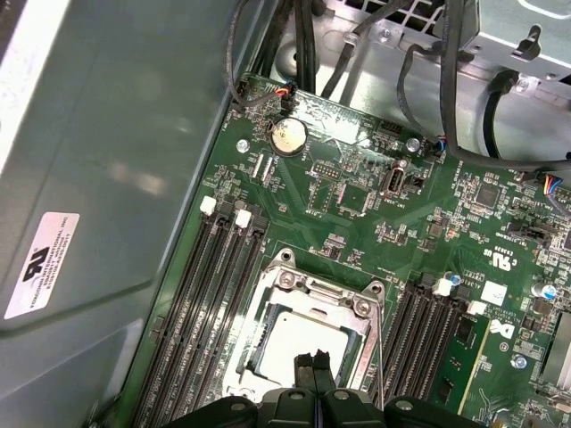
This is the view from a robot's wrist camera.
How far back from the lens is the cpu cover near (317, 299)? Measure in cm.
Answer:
19.9 centimeters
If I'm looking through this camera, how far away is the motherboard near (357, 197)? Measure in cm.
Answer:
20.8 centimeters
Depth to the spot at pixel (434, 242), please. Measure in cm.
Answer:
20.7 centimeters
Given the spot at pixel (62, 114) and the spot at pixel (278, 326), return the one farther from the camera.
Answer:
the spot at pixel (278, 326)
